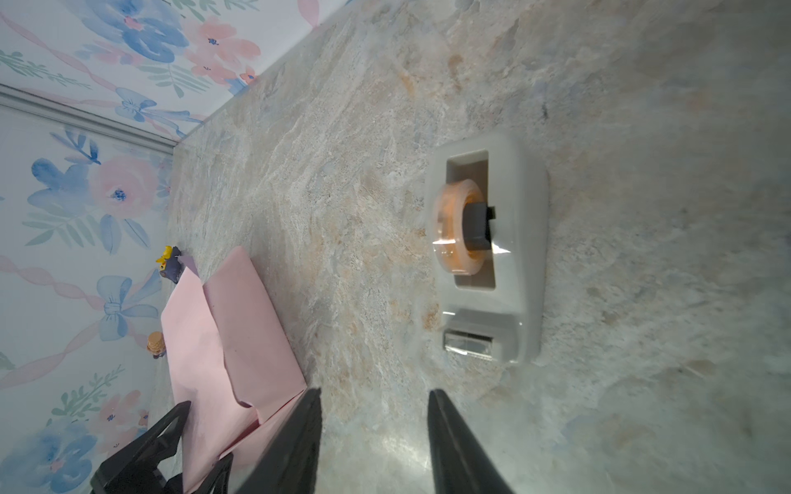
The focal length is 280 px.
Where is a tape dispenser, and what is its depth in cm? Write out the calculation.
Position in the image: (487, 248)
Opposite edges: (487, 134), (487, 359)
Size in the image = 359 - 134 = 225 px
True size ~ 10.6 cm
Distance = focal length * true size / size in the image = 280 * 10.6 / 225 = 13.2 cm
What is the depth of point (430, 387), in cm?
20.3
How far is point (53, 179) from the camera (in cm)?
59.2
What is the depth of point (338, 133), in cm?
29.4
